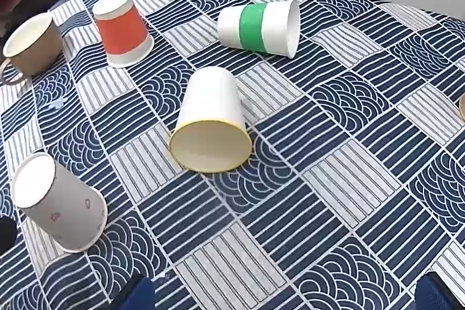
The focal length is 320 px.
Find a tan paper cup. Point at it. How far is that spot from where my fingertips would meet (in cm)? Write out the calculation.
Where the fingertips would meet: at (283, 274), depth ≈ 12.9 cm
Tan paper cup: at (209, 141), depth ≈ 28.7 cm
Forward = object depth − fingertip depth = 28.7 − 12.9 = 15.8 cm
Right of the fingertips ≈ -6.5 cm
Down from the fingertips ≈ -7.7 cm
Straight-line distance = √(forward² + right² + down²) = √(15.8² + (-6.5)² + (-7.7)²) = 18.7 cm
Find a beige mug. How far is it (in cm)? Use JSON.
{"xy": [34, 46], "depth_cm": 34.8}
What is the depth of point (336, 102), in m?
0.363
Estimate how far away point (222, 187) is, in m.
0.316
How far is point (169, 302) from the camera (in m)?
0.268
